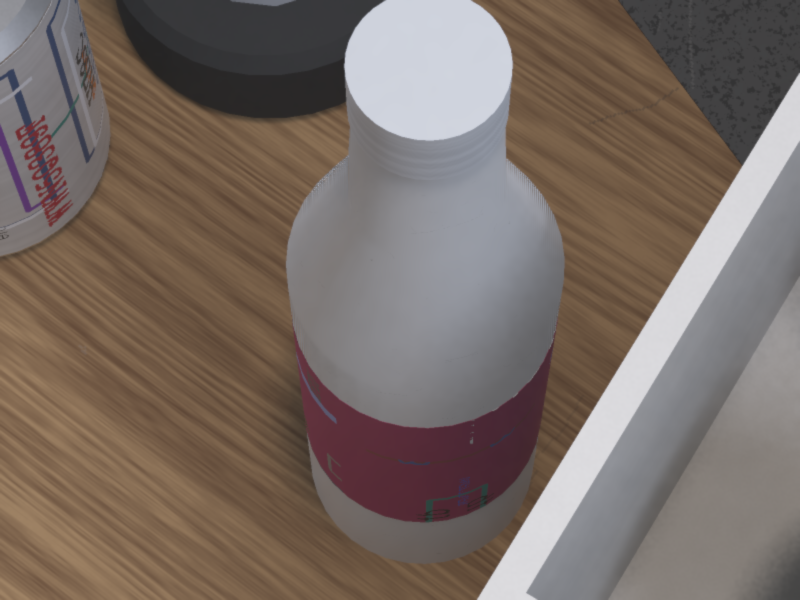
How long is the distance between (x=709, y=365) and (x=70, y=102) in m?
0.19

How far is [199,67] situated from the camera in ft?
2.12

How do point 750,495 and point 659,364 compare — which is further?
point 750,495

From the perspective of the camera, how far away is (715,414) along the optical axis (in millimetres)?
627

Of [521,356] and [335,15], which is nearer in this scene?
[521,356]

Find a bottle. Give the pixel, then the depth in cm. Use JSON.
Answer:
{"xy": [424, 292], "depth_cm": 47.2}

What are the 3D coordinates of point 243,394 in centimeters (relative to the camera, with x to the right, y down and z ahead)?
(-4.3, 2.6, 64.3)

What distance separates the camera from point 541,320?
1.637 ft

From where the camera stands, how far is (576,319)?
650 millimetres

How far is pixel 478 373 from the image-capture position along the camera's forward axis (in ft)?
1.62

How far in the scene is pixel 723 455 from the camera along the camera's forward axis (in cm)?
63.2

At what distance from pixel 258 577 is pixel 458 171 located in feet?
0.73

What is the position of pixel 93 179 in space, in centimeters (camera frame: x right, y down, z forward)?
(-8.5, -3.3, 65.5)

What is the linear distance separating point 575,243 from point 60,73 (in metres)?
0.15

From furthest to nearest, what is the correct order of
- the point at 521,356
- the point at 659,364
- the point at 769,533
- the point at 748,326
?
the point at 769,533 → the point at 748,326 → the point at 521,356 → the point at 659,364

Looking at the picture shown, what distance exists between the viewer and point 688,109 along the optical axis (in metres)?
0.67

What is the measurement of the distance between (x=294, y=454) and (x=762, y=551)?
5.01 inches

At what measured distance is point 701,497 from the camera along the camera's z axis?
628mm
